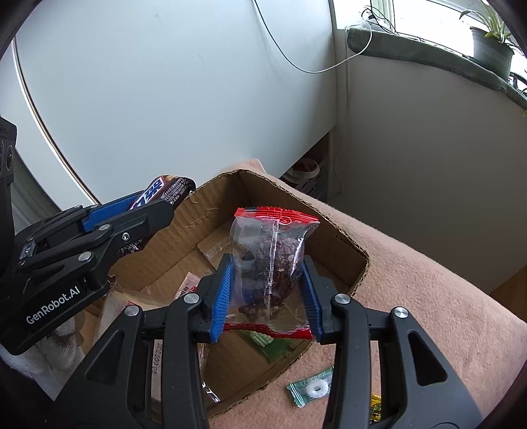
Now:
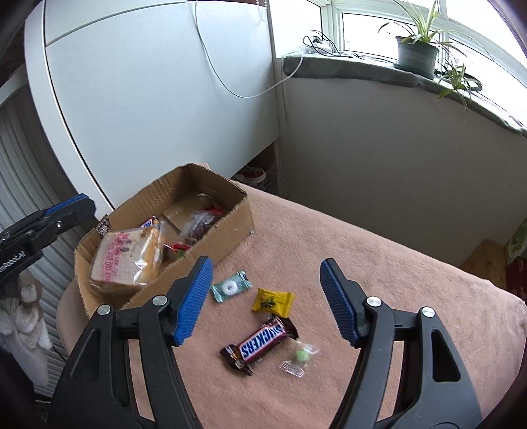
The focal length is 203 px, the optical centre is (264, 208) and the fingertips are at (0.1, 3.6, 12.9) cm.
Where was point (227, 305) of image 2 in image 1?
[311, 407]
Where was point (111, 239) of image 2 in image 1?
[118, 304]
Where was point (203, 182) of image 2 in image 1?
[265, 200]
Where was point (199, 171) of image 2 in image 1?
[257, 182]
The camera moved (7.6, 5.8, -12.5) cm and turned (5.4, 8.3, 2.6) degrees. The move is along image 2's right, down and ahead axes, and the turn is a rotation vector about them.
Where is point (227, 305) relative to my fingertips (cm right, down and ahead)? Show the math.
Match in image 1: (311, 407)
Lens distortion: too large to triangulate
Depth ≈ 21.5 cm
Right of the camera ≈ -4.4 cm
Down from the camera ≈ 11.2 cm
Offset = (right, down, depth) − fingertips = (-4.4, 11.2, 21.5) − (0.1, 3.6, 12.9) = (-4.5, 7.6, 8.6) cm
Between the fingers? no
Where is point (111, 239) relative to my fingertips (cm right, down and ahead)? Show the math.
Match in image 1: (118, 304)
Lens distortion: too large to triangulate
Depth ≈ 21.3 cm
Right of the camera ≈ -20.6 cm
Down from the camera ≈ 4.2 cm
Offset = (right, down, depth) − fingertips = (-20.6, 4.2, 21.3) − (0.1, 3.6, 12.9) = (-20.7, 0.6, 8.4) cm
Between the fingers? no
